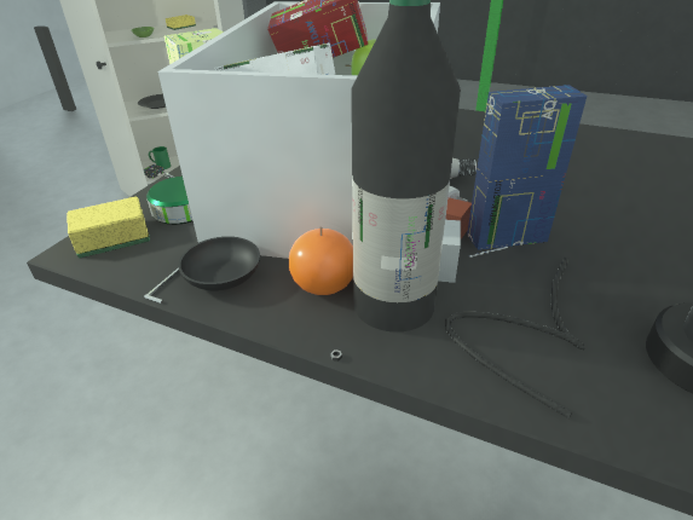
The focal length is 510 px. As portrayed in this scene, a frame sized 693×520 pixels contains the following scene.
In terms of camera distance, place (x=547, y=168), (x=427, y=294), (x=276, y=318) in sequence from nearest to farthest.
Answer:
(x=427, y=294) < (x=276, y=318) < (x=547, y=168)

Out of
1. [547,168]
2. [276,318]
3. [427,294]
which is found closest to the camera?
[427,294]

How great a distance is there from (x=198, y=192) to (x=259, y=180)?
0.268 ft

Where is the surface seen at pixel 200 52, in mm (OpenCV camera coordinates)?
(-167, -236, 577)

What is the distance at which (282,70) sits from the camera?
1.854 feet

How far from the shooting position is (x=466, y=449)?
46.55 inches

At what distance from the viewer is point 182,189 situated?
70.3 cm

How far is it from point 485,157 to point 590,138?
0.428 meters

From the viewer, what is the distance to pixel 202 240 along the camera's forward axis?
2.090 feet

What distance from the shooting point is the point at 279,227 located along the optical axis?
601 mm

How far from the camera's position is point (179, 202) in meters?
0.675

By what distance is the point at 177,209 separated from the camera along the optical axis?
2.221ft

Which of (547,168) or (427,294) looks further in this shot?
(547,168)

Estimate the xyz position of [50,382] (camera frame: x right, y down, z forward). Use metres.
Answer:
(-0.813, 0.337, 1.360)

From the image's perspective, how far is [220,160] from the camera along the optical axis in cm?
56.3

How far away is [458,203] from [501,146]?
0.110 m

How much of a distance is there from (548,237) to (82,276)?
57.4 centimetres

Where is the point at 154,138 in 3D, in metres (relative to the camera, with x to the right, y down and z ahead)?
(-0.923, -0.582, 2.419)

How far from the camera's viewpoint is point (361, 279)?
503mm

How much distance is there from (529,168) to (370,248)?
230mm

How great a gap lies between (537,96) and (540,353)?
0.871 feet
